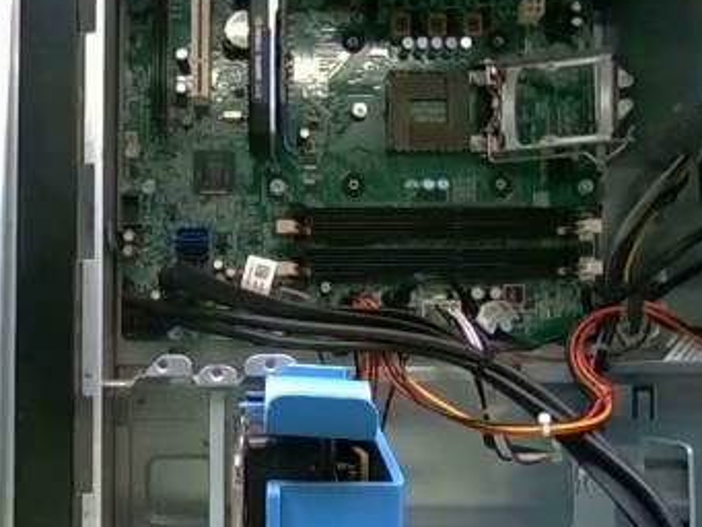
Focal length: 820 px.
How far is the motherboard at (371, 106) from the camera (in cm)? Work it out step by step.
Actual size ≈ 24.7 cm
Endpoints: (122, 102), (622, 111)
Size in the image = √((622 - 122)² + (111 - 102)²) = 500 px
Distance = focal length × actual size / size in the image = 820 × 24.7 / 500 = 40.5 cm
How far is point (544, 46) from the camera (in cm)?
41.7
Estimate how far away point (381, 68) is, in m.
0.420
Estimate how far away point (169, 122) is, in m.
0.420
